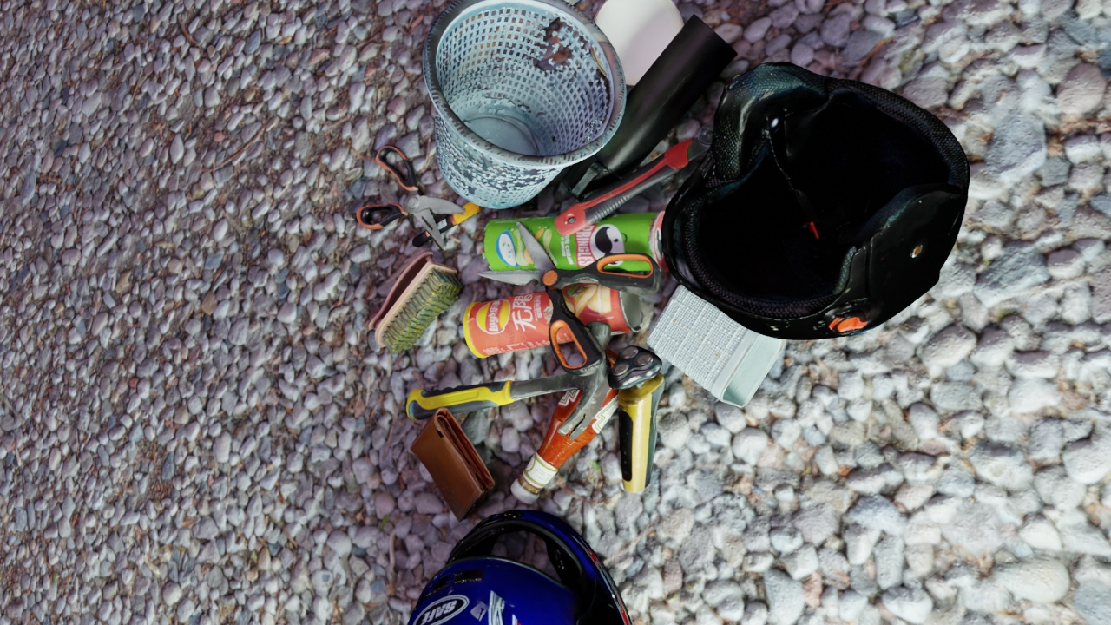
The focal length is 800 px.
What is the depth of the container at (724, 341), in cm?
85.8
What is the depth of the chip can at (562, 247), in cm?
96.7
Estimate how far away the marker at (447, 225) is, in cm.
110.2
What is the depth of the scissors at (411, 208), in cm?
113.4
